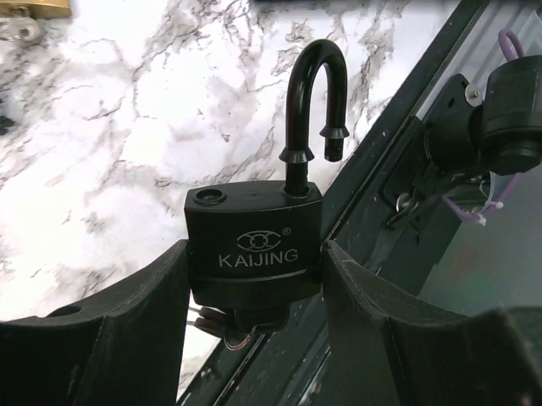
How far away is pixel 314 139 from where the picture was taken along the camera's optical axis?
0.332 metres

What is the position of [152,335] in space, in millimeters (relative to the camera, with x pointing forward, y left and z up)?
(89, 33, -35)

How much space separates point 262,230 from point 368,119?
0.278 metres

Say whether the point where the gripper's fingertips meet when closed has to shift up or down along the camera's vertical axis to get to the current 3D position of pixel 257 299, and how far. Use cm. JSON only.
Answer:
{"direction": "down", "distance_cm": 1.8}

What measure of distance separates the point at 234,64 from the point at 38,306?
0.832ft

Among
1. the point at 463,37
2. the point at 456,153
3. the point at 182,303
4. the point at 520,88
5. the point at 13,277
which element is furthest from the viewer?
the point at 463,37

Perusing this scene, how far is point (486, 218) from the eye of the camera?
41.3 cm

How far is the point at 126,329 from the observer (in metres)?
0.074

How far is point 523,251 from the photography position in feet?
1.432

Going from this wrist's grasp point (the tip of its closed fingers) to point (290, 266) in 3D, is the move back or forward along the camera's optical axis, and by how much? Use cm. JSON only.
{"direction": "back", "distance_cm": 1.8}

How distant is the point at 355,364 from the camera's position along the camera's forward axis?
3.27 inches

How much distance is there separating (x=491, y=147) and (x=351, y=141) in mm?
126

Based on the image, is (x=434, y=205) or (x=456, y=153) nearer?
(x=456, y=153)

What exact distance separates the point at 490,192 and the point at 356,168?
0.205 metres

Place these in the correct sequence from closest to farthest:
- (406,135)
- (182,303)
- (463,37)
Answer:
(182,303)
(406,135)
(463,37)

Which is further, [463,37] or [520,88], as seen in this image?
[463,37]

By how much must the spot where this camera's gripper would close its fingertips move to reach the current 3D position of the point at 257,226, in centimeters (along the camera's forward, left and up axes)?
(-2.7, -0.1, 1.2)

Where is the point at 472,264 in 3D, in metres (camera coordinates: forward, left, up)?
(0.400, -0.243, -0.070)

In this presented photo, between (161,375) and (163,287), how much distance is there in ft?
0.084

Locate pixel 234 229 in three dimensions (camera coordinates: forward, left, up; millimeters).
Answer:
(123, 14, -8)

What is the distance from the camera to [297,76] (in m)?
0.121

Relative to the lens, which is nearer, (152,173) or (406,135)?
(152,173)

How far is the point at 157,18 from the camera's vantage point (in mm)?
282

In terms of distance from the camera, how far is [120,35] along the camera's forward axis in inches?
10.65

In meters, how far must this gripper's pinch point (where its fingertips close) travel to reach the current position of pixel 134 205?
0.159

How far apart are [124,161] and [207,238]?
177 millimetres

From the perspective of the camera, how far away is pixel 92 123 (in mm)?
259
